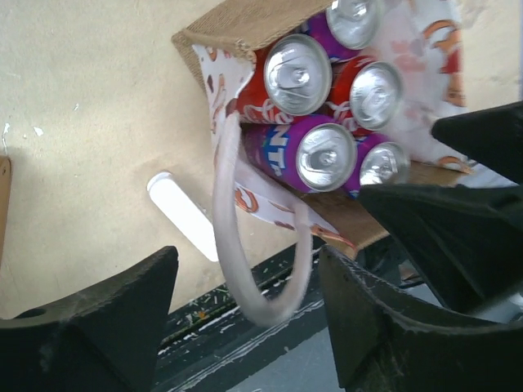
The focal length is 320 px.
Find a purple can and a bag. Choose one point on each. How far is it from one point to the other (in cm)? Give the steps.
Purple can: at (309, 154), depth ≈ 24.3 cm
Bag: at (418, 36), depth ≈ 24.4 cm
Offset across the image ≈ 12.6 cm
Depth offset = 24.4 - 24.3 = 0.1 cm
Distance = √(offset across the image² + depth offset²) = √(12.6² + 0.1²) = 12.6 cm
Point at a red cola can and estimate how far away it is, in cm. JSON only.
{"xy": [288, 87], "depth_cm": 21.6}
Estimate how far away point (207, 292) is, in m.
0.38
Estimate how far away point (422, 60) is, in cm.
25.3
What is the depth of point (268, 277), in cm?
40.9
